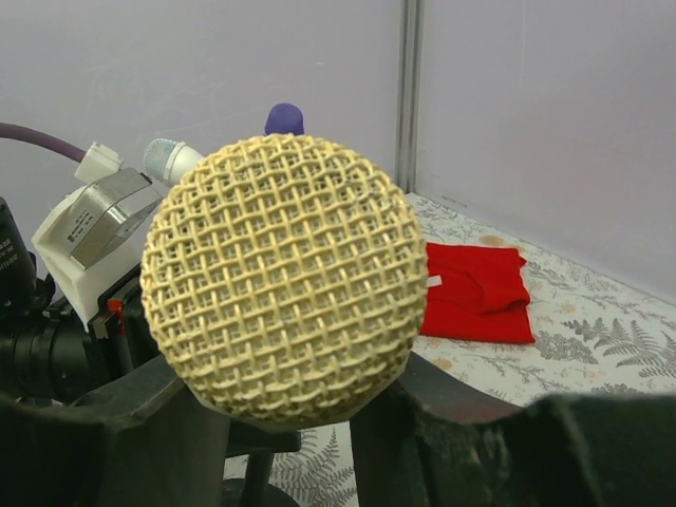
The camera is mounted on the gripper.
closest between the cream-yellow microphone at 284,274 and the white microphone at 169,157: cream-yellow microphone
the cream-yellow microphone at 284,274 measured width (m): 0.053
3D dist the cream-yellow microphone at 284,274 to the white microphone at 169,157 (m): 0.402
